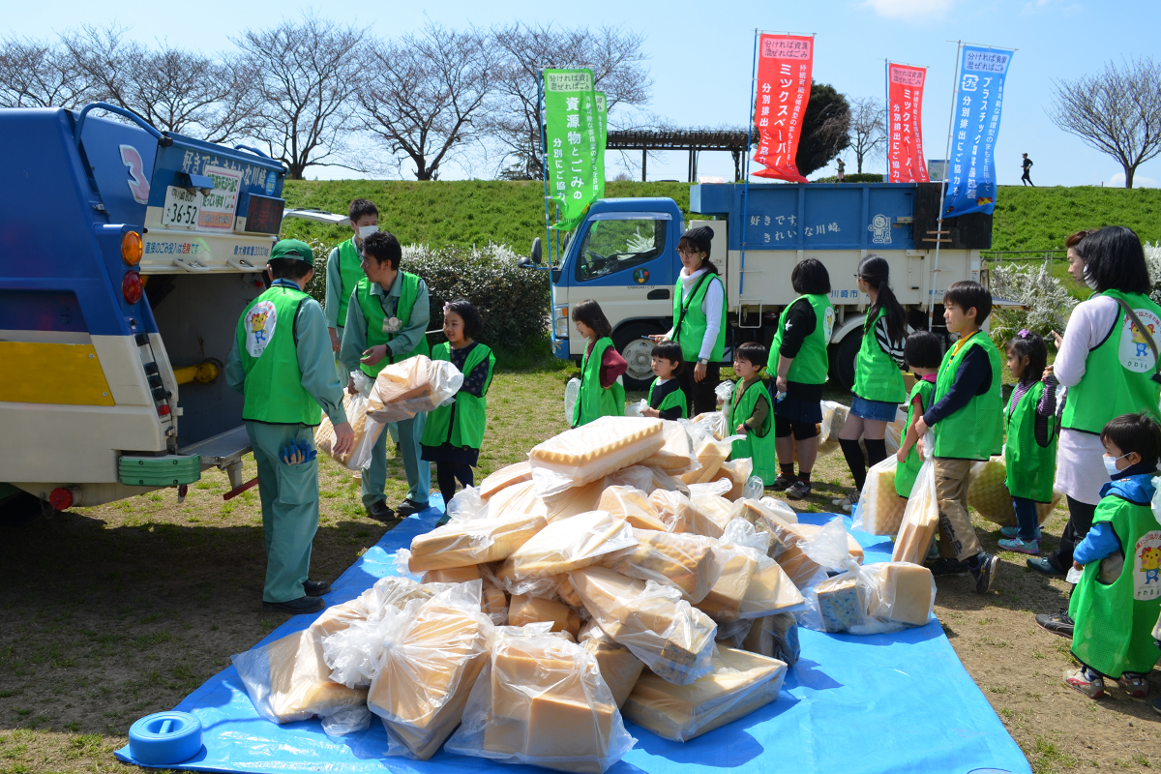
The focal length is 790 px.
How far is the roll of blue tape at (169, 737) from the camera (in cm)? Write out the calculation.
Endpoints: (128, 737), (201, 737)
Real span ≈ 24.8 cm
Span in the image = 201 - 128 = 73 px
Distance from the camera = focal length × real span / span in the image = 790 × 24.8 / 73 = 268.4 cm
